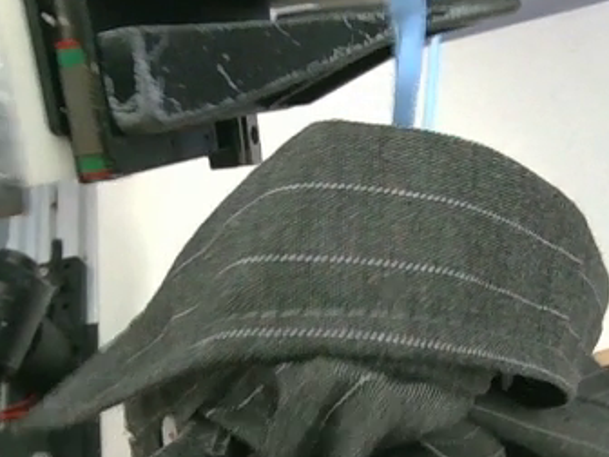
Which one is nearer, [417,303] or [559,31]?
[417,303]

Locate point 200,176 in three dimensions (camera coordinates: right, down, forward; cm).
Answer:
(-9.8, -4.7, 67.7)

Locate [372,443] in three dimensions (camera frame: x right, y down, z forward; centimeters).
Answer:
(1.0, 3.1, 10.1)

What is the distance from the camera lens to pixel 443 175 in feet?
0.373

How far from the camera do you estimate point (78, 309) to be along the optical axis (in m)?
0.615

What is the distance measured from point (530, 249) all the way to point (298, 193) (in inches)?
1.50

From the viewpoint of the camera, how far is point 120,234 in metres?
0.661

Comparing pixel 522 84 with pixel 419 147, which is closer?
pixel 419 147

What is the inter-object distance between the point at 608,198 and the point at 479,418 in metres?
0.518

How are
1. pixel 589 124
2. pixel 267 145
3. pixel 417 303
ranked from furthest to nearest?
pixel 267 145, pixel 589 124, pixel 417 303

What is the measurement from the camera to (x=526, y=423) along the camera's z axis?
0.119m

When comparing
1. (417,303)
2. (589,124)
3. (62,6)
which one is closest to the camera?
(417,303)

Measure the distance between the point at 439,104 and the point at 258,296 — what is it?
0.586 metres

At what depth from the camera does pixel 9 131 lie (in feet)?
0.381

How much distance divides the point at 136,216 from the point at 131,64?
52.7cm

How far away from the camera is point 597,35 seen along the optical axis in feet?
2.203

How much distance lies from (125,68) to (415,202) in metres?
0.077

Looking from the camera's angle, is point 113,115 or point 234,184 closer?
point 113,115

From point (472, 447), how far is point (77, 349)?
533 millimetres

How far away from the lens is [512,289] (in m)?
0.110

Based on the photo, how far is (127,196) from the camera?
26.90 inches

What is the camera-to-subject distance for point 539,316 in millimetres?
111

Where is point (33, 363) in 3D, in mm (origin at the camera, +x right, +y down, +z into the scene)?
(-210, 104, 540)
